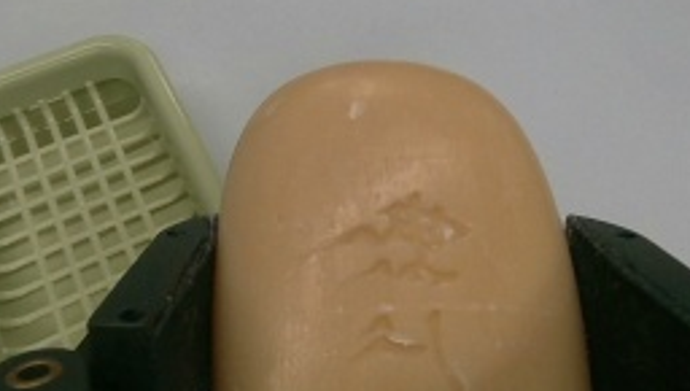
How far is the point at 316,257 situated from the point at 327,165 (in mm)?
14

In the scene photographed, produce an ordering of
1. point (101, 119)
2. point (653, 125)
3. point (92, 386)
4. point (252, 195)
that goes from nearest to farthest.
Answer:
point (92, 386) < point (252, 195) < point (101, 119) < point (653, 125)

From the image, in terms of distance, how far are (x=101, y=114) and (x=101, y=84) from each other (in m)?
0.011

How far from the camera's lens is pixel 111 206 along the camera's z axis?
7.43 inches

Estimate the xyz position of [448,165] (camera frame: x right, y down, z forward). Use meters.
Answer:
(0.015, -0.004, 0.085)

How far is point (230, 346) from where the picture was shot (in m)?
0.080

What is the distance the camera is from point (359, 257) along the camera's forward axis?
0.258 ft

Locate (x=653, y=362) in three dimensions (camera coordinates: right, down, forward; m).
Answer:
(0.039, 0.021, 0.073)

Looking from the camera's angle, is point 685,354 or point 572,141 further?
point 572,141

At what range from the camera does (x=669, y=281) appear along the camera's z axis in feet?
0.247

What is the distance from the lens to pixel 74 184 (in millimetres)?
193

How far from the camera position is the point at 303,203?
0.271ft

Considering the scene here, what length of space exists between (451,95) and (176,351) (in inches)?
2.18

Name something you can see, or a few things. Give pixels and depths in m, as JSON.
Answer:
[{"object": "dish", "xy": [49, 195], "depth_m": 0.191}]

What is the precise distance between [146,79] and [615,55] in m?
0.188

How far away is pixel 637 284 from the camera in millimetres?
76

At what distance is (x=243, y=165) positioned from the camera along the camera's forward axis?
0.090 meters

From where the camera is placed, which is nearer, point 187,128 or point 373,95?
point 373,95
